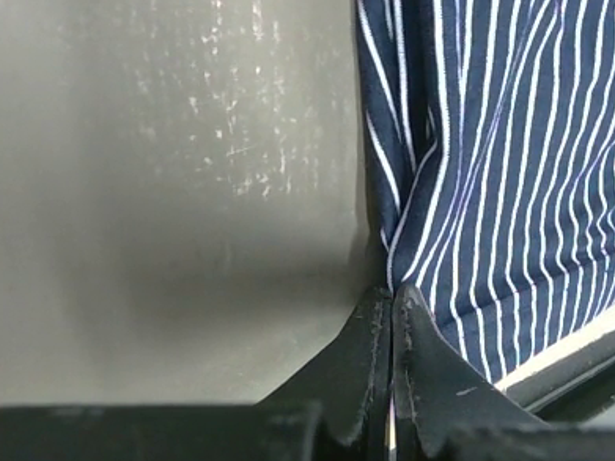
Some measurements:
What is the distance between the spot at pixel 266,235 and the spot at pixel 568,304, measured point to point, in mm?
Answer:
110 mm
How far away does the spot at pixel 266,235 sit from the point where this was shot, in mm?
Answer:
129 mm
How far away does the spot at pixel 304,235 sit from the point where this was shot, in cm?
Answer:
13.4 cm
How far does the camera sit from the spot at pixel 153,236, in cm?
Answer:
11.7 cm
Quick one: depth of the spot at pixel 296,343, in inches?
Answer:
5.7 in
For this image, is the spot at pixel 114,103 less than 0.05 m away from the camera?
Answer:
No
